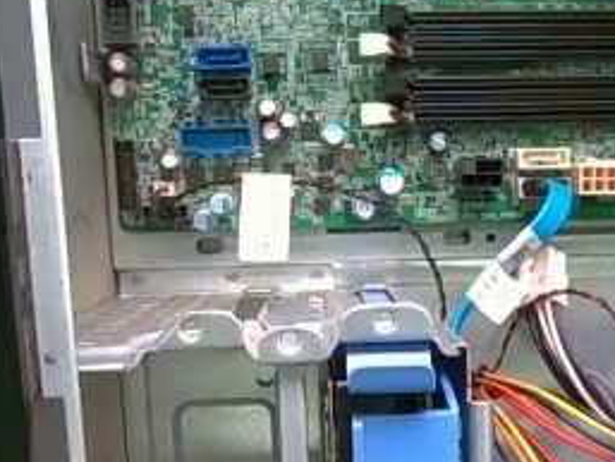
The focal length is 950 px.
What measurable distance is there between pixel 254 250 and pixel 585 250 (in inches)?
5.21

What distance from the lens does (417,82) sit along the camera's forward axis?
31.0cm

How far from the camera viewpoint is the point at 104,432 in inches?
11.95

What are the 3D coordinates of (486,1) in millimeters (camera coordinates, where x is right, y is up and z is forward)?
(59, 74, 316)

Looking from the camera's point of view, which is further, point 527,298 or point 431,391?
point 527,298

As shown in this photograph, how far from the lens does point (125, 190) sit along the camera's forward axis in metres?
0.317

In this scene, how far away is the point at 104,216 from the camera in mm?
320

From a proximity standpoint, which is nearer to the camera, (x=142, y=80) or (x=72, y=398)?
(x=72, y=398)

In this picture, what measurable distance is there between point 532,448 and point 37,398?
0.156m

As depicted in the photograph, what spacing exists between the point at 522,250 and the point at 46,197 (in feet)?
0.483

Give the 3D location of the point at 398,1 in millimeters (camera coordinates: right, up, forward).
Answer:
(30, 73, 316)

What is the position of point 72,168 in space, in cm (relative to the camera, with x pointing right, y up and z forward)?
(-6.7, 1.7, 28.6)

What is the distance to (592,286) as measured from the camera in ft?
1.079

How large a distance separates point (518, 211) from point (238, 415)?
12.1 cm

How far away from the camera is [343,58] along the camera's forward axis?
316mm

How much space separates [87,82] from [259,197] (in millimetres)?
78

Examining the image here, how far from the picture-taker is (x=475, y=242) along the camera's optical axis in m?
0.327

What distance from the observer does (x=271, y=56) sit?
314 mm

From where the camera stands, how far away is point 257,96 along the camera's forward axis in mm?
316

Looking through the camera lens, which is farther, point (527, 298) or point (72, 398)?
point (527, 298)
